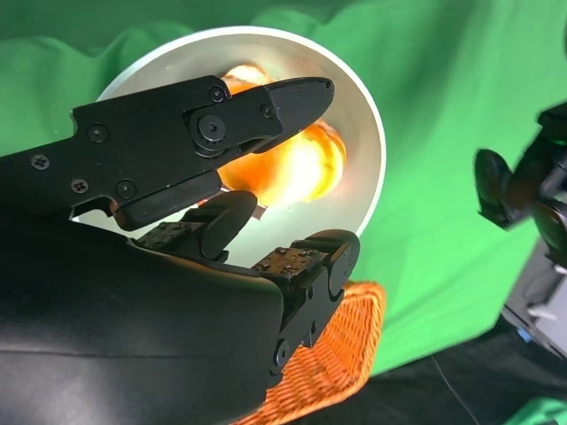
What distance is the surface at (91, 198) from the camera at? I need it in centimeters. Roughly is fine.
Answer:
7cm
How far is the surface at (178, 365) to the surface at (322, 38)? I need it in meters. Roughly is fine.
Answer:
0.27m
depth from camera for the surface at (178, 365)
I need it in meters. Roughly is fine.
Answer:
0.06m
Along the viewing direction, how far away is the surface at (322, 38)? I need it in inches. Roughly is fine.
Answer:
11in
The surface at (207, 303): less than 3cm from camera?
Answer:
No
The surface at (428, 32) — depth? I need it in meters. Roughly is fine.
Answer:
0.30m
